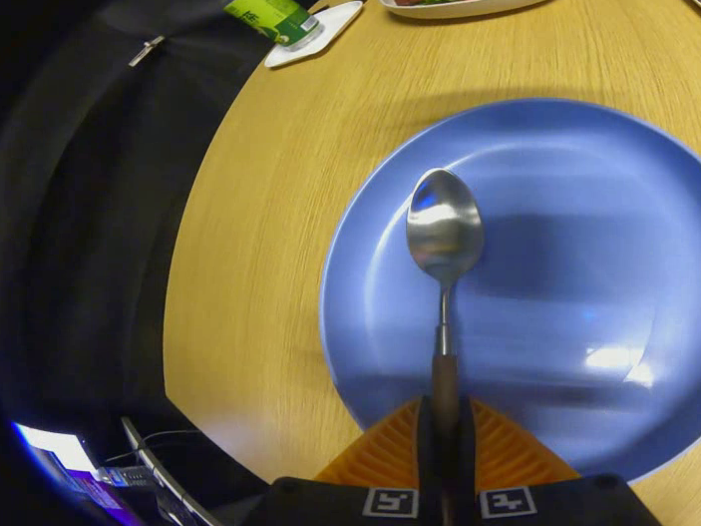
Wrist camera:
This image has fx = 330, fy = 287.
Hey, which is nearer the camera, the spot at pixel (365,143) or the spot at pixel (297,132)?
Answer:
the spot at pixel (365,143)
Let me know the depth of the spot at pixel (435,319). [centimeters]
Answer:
around 15.1 cm
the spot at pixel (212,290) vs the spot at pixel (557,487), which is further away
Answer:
the spot at pixel (212,290)
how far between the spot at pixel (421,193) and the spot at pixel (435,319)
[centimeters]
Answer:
around 7.1 cm
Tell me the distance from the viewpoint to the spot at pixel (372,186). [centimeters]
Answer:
around 16.0 cm
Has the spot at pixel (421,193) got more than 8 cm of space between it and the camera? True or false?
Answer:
true
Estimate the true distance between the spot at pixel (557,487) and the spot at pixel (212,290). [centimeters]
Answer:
around 30.8 cm
